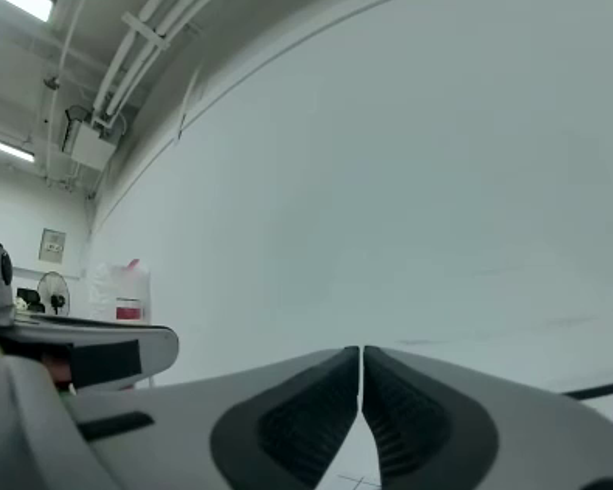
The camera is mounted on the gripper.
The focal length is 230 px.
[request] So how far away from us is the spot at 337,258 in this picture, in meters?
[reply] 0.54 m
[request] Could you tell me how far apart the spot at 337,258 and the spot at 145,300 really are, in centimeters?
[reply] 124 cm
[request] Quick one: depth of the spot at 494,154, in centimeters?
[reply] 35 cm
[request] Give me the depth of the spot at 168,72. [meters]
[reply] 2.47 m
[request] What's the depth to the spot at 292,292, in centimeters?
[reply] 60 cm
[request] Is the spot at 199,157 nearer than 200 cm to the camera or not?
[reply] Yes
